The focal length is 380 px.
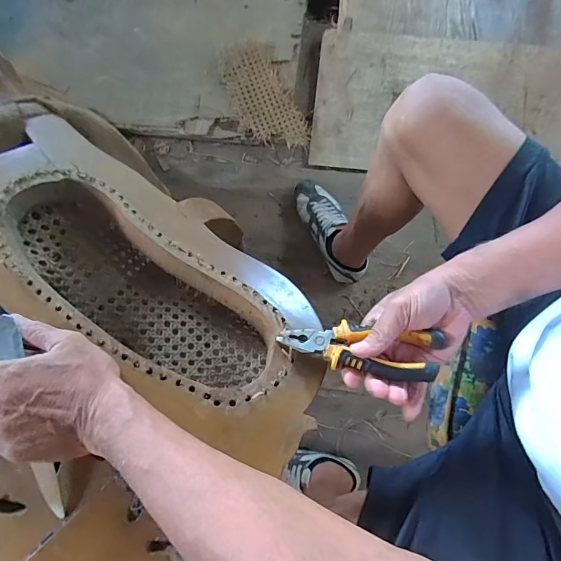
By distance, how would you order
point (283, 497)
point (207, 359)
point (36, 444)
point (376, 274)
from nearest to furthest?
point (283, 497)
point (36, 444)
point (207, 359)
point (376, 274)

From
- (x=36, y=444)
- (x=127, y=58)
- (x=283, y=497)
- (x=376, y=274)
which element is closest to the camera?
(x=283, y=497)

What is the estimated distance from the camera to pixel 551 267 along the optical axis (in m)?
0.351

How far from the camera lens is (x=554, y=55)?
0.982 m

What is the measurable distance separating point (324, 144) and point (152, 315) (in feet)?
2.345

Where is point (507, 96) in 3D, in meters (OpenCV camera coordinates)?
(0.587, -0.476, 0.986)

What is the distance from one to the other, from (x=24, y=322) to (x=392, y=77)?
1.019 m

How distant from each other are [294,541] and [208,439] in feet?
0.581

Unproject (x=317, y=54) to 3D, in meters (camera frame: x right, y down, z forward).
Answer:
(0.101, -0.623, 1.055)

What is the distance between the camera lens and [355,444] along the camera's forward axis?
869 millimetres

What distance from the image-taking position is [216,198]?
0.999 metres

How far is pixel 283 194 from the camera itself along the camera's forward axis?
98.4cm

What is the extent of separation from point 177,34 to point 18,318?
0.992 meters

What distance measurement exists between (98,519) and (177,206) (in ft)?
1.095

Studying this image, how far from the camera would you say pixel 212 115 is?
101.4 centimetres

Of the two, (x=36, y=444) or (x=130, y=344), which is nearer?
(x=36, y=444)

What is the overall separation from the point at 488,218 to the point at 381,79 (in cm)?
71.1

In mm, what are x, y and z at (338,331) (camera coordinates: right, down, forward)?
(60, 52, 396)

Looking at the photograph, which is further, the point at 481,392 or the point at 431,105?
the point at 481,392

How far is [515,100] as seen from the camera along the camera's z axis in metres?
0.985

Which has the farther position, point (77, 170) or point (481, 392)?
point (481, 392)

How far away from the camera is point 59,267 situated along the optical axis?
46.8cm

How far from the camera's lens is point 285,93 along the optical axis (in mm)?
1005
